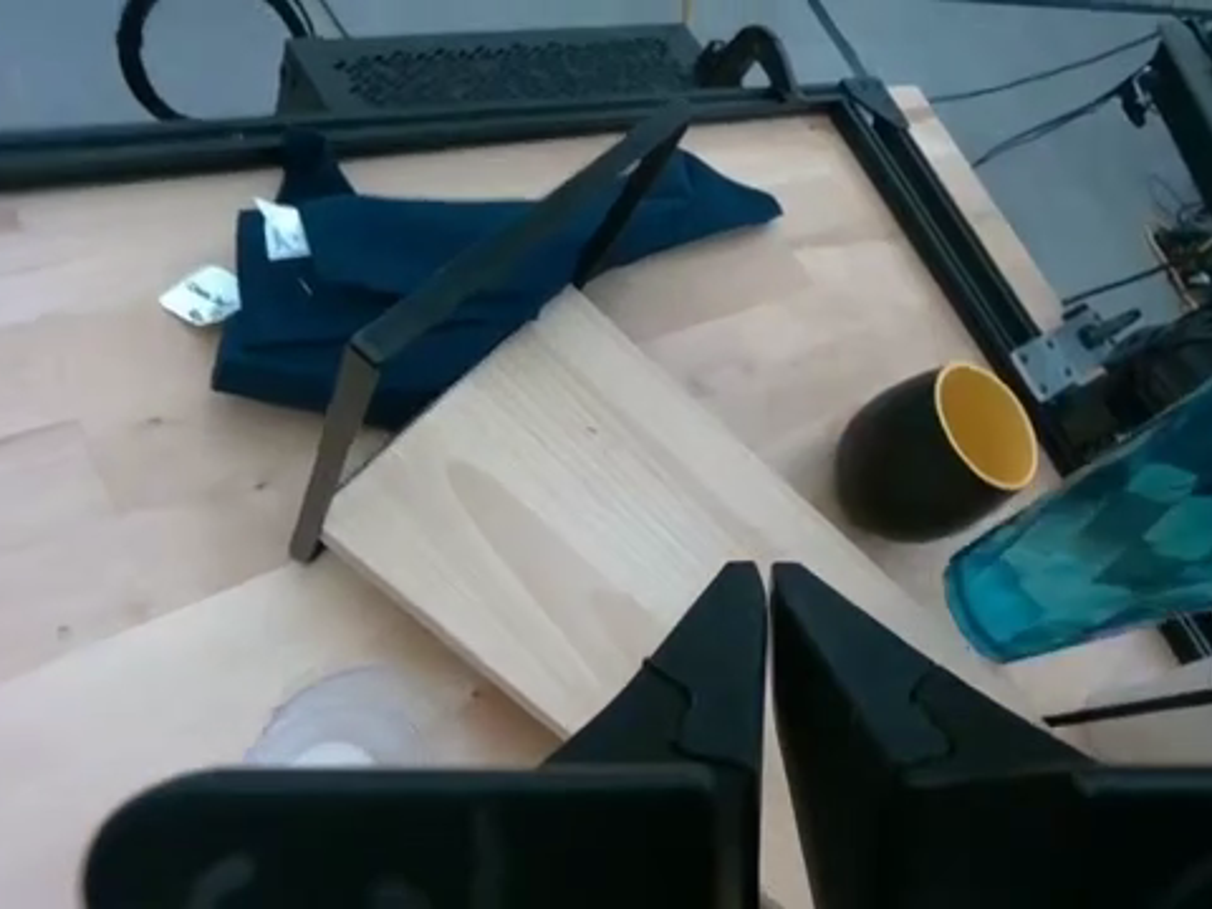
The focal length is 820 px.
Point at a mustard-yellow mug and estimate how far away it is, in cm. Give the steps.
Position in the image: (940, 450)
Endpoints: (839, 502), (1024, 410)
Size in the image = sqrt((1024 - 839)**2 + (502 - 410)**2) = 207 px
True size ~ 13.3 cm
Distance from the camera = focal length * true size / size in the image = 820 * 13.3 / 207 = 52.7 cm
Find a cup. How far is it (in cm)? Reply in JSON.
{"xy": [1155, 516], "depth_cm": 33.4}
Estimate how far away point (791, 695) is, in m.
0.089
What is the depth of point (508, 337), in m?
0.419
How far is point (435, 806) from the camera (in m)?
0.035
